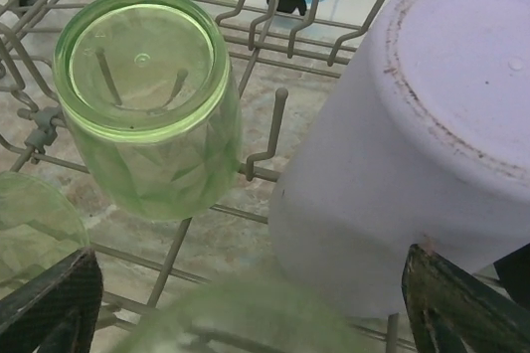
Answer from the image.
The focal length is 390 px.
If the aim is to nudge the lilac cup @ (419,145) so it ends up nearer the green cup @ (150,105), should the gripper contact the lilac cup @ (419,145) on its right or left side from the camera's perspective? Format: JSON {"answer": "right"}
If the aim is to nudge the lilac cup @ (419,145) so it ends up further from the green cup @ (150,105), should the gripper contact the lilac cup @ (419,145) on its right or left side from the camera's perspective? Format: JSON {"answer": "left"}
